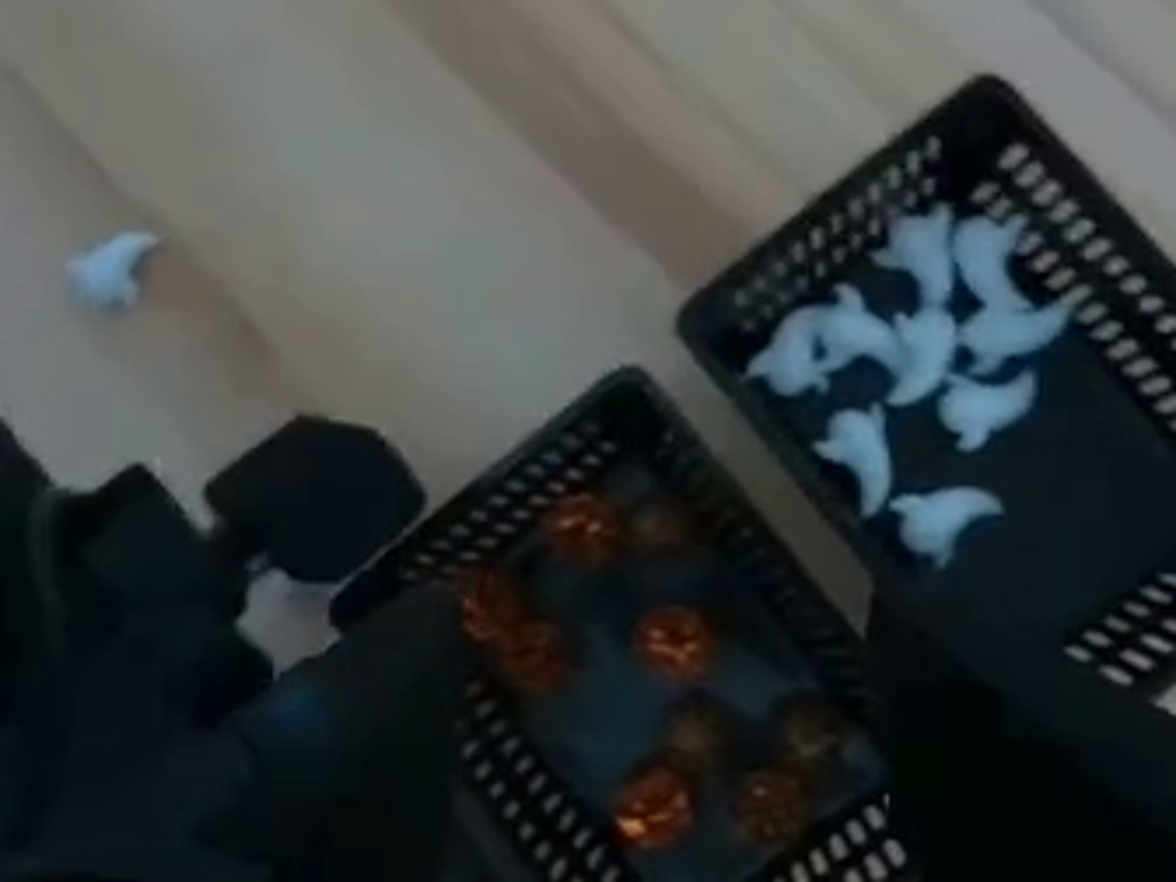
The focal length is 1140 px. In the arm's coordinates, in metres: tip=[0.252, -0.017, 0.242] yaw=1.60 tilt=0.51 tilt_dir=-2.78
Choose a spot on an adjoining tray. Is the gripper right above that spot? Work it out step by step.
Adjoining tray: at (593, 834)
Spot straight below the gripper: (739, 577)
Gap right in the image ≈ -0.044 m
Gap up in the image ≈ -0.078 m
Image right, in the arm's axes = (cos(yaw), sin(yaw)) = (cos(1.60), sin(1.60)) = (-0.029, 1.000)
Image up, in the arm's axes = (-sin(yaw), cos(yaw)) = (-1.000, -0.029)
Move = gap right × image right + gap up × image up = -0.044 × (-0.029, 1.000) + (-0.078) × (-1.000, -0.029) = (0.079, -0.042) m
New position = tip + move = (0.252, -0.017) + (0.079, -0.042) = (0.331, -0.059) m
Distance to move = √(0.079² + (-0.042)²) = 0.089 m
Lined up (within 0.02 m)? 0.089 ≥ 0.02, so no
